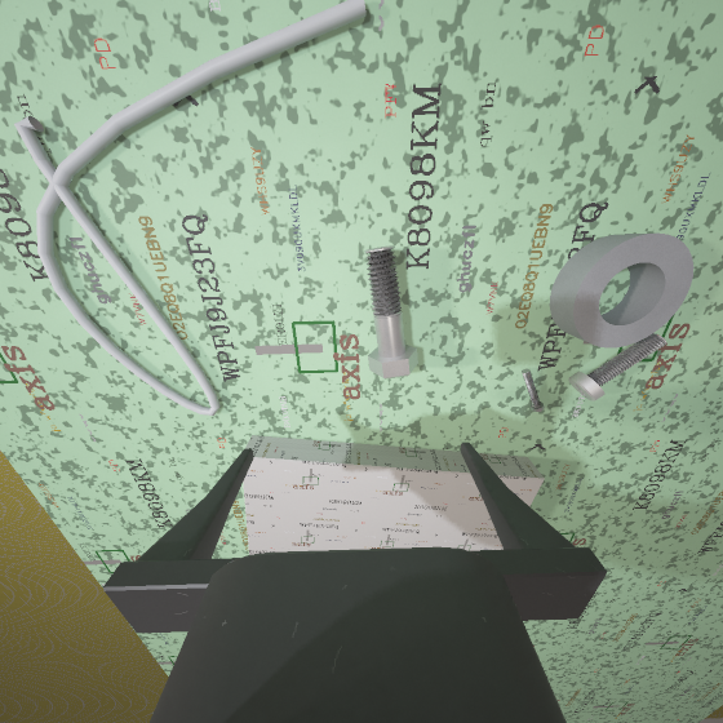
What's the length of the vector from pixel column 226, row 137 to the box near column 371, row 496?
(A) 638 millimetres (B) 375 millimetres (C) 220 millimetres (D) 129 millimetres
(C) 220 millimetres

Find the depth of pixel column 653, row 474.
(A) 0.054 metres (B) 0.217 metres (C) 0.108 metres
(B) 0.217 metres

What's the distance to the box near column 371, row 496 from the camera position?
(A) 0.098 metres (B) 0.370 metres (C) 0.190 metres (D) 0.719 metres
(C) 0.190 metres

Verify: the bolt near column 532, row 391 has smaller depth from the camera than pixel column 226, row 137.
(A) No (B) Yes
(A) No

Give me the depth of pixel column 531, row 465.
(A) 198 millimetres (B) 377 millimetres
(A) 198 millimetres

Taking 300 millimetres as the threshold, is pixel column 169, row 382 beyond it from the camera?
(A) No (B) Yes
(A) No

